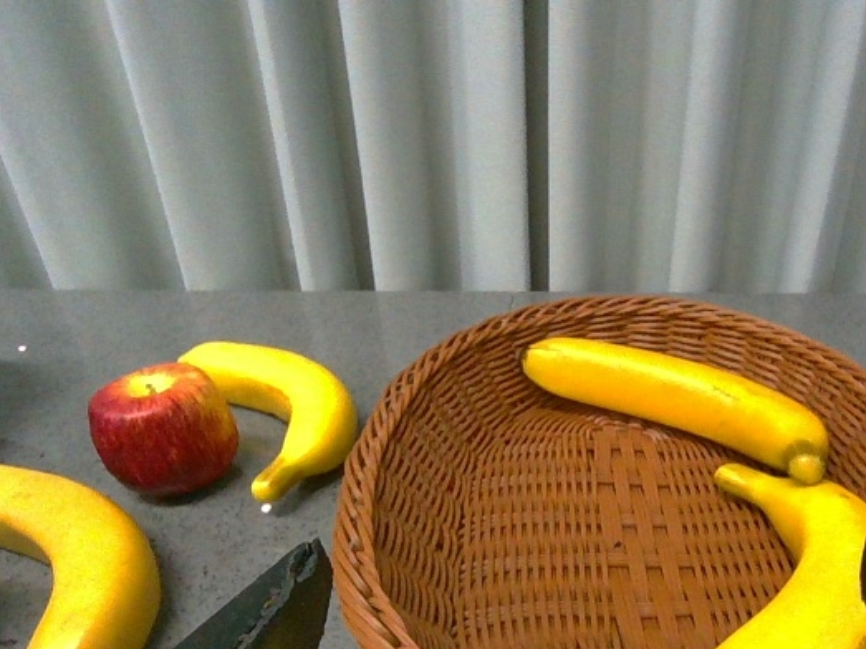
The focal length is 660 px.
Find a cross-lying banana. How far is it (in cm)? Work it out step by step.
Pixel: (671, 399)
Endpoints: (533, 344), (828, 449)
Size in the image = sqrt((828 - 533)^2 + (449 - 344)^2) = 313 px
Actual size ≈ 18.0 cm
Distance from the camera = focal length * actual size / size in the image = 660 * 18.0 / 313 = 38.0 cm
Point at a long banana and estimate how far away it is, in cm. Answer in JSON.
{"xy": [770, 646], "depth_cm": 22.4}
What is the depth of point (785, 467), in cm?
32.8
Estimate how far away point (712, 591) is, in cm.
29.5
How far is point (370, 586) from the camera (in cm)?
22.5
